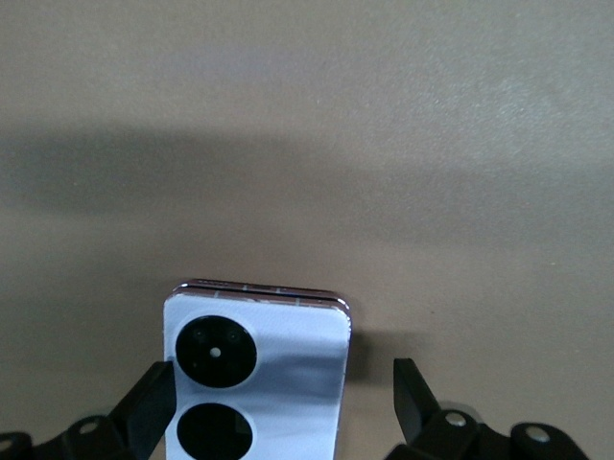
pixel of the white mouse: white mouse not visible
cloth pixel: no cloth in view
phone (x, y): [260, 325]
